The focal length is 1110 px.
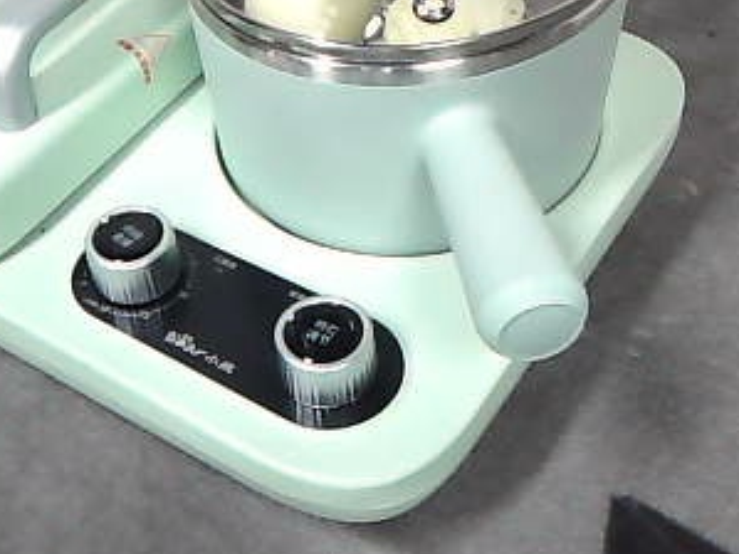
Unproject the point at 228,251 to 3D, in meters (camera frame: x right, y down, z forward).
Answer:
(-0.053, -0.010, 0.415)

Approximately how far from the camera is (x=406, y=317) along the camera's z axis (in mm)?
391

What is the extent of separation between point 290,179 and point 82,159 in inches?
3.68

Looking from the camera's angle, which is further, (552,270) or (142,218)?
(142,218)

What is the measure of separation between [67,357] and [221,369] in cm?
5.8

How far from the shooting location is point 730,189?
1.651 feet

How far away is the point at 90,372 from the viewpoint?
1.261ft

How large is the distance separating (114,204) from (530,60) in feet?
0.56

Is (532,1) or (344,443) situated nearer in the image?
(344,443)

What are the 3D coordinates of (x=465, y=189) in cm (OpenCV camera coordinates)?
(2.9, -2.7, 34.6)

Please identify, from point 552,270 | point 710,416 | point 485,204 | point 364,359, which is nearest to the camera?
point 552,270

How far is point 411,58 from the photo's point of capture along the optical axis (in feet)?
1.14

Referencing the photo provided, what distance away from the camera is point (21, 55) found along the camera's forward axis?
15.90 inches

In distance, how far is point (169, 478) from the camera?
0.41m

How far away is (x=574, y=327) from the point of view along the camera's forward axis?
319 mm

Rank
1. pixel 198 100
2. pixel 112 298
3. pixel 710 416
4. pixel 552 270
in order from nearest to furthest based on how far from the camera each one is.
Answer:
pixel 552 270 → pixel 112 298 → pixel 710 416 → pixel 198 100

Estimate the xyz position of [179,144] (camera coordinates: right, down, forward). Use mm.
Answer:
(-78, -55, 455)

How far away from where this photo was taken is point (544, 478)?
412 mm

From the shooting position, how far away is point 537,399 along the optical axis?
1.424 feet

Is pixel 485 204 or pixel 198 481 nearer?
pixel 485 204

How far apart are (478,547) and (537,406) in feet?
0.21

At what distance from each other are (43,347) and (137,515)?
0.07m

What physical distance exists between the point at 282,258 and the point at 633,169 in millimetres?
137
